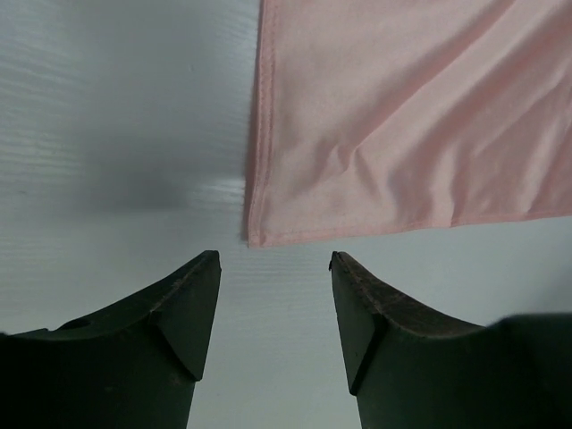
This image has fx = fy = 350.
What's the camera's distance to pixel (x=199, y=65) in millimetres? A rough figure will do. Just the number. 144
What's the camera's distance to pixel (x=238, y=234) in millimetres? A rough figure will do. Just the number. 189
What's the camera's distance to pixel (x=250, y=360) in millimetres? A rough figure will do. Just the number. 239
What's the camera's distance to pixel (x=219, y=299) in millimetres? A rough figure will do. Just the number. 112
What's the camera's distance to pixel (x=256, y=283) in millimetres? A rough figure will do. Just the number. 210
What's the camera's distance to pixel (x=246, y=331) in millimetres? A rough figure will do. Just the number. 225
